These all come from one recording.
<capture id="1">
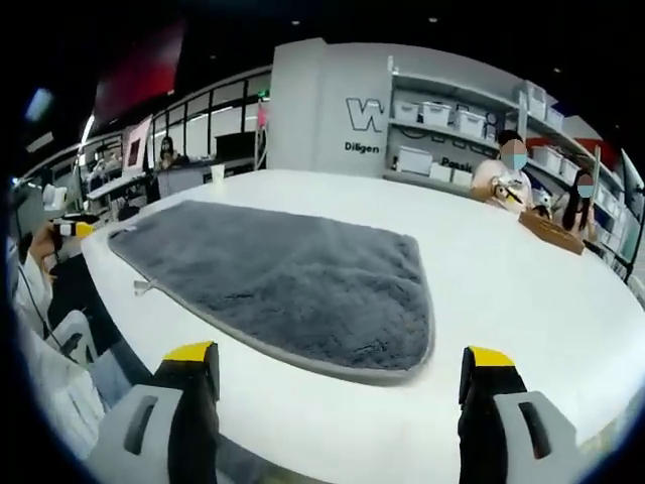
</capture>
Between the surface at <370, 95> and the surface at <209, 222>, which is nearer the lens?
surface at <209, 222>

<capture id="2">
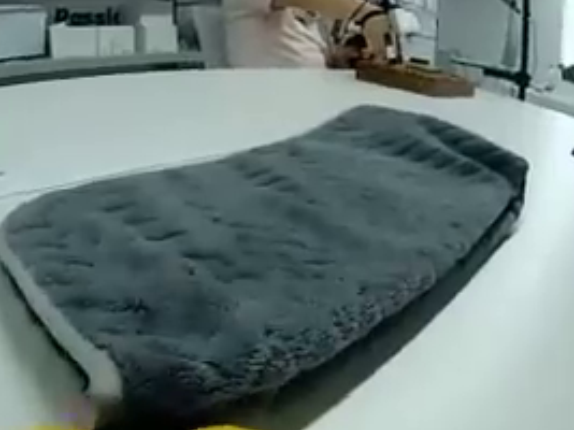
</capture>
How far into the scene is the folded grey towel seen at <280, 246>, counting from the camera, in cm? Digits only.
19.2

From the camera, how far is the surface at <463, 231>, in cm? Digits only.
23.6

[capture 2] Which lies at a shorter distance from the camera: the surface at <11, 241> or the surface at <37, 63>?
surface at <11, 241>

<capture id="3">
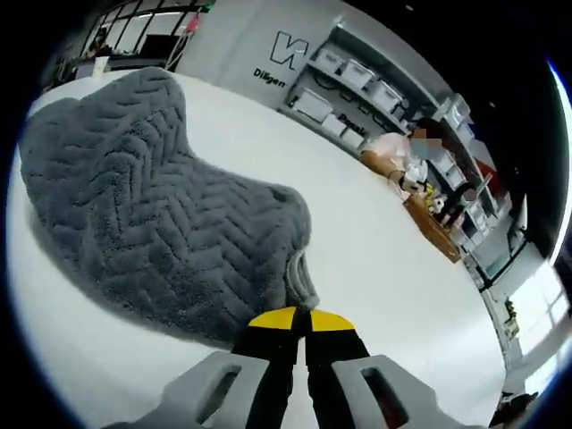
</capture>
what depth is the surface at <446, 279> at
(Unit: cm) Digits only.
41.9

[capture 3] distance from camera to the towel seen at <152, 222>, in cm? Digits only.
8.9

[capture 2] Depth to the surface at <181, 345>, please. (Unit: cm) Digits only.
11.9

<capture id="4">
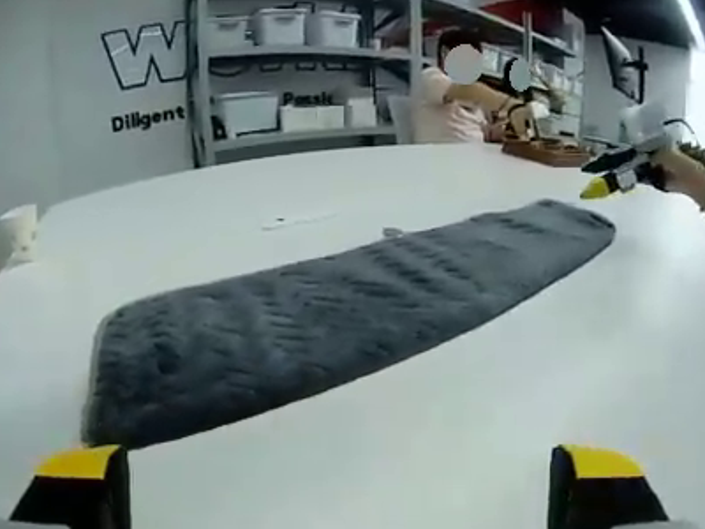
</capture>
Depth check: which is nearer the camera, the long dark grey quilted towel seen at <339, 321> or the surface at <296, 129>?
long dark grey quilted towel seen at <339, 321>

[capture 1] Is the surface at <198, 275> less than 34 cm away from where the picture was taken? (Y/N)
Y

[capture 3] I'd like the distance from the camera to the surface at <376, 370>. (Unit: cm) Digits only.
5.1

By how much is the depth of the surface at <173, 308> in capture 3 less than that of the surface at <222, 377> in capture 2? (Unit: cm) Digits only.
3.6

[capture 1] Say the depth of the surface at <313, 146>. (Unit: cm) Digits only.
263.3

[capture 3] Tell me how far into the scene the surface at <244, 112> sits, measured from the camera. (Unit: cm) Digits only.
48.9

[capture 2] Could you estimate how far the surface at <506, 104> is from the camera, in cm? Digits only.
132.9

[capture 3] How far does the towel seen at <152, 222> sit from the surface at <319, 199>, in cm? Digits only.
24.1

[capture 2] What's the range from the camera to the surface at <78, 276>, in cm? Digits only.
15.1

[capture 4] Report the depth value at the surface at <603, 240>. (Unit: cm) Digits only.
49.2

